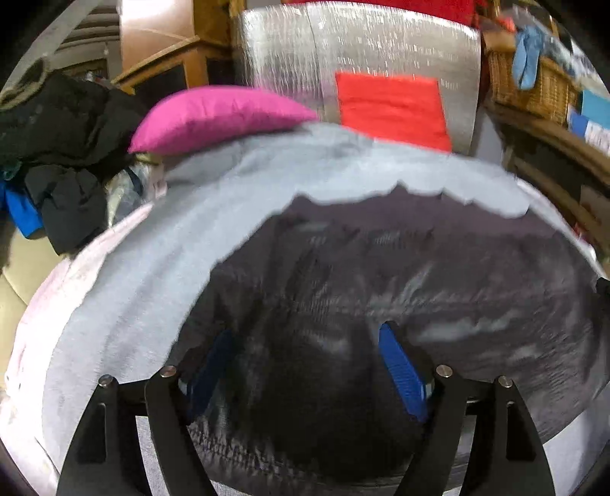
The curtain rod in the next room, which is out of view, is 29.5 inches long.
So how far away from us is the red cushion located at 392,110 in this picture? Tell me briefly.
Estimated at 61.2 centimetres.
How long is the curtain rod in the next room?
The curtain rod is 29.5 inches long.
Under 23 centimetres from the camera, the light grey sheet located at 159,244?
No
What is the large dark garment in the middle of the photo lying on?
The dark garment is lying on a light grey sheet.
Estimate depth: the spot at 410,271. Tell me briefly.
Around 17.6 centimetres.
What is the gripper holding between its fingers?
Nothing, it looks open
Where along the depth axis is the pink pillow located at 217,114, counting from the camera? Answer in a sentence.
It's roughly 37.4 centimetres from the lens.
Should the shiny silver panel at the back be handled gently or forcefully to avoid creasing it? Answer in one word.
Gently
